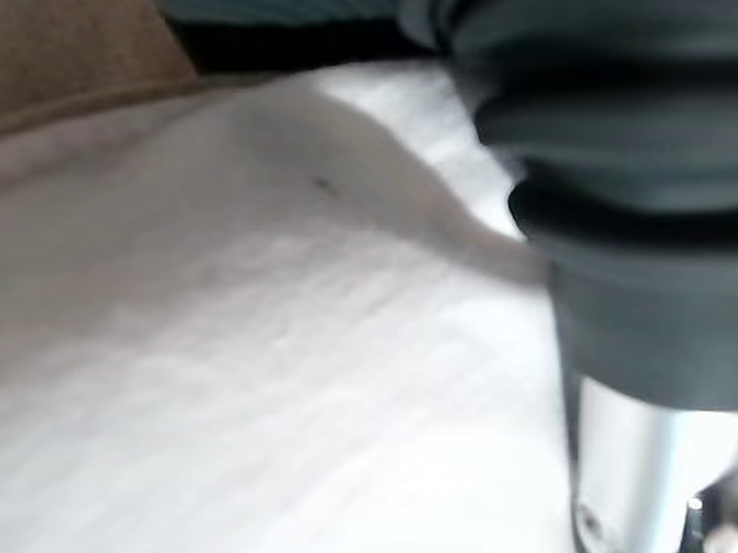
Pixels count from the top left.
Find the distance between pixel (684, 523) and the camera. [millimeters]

It's roughly 161 millimeters from the lens.

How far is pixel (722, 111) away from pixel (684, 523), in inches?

Around 5.7 inches, point to point.

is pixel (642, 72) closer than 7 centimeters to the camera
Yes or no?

No.

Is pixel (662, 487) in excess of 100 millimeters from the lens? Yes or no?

Yes.

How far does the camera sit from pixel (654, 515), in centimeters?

Somewhere near 16.0 centimeters.

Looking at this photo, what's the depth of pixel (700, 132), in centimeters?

Estimated at 10.4 centimeters.

